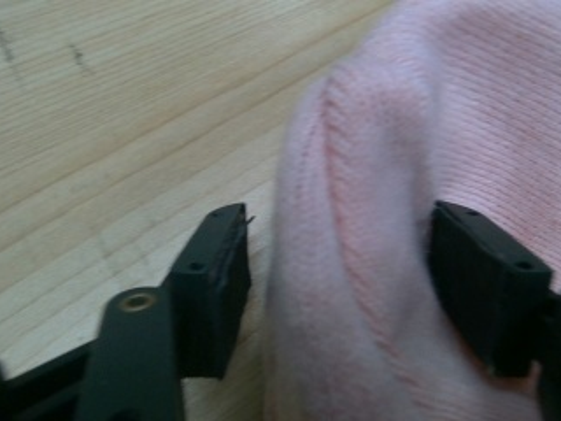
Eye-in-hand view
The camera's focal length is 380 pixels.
Figure out whether the point at column 512, row 32 or the point at column 160, row 325 is nearer the camera.
the point at column 160, row 325
distance from the point at column 160, row 325 to the point at column 81, row 360?
1.7 centimetres
Is the point at column 502, row 25 set back farther from the camera than the point at column 81, row 360? Write 1 for yes and 0 for no.
1
How far off is the point at column 162, row 235 from whoever took this picture?
12.2 centimetres
Which is the more distant of the point at column 537, row 34 and the point at column 107, row 248?
the point at column 107, row 248
Between the point at column 502, row 25 and the point at column 512, row 32, what's the distance?
0.3 centimetres
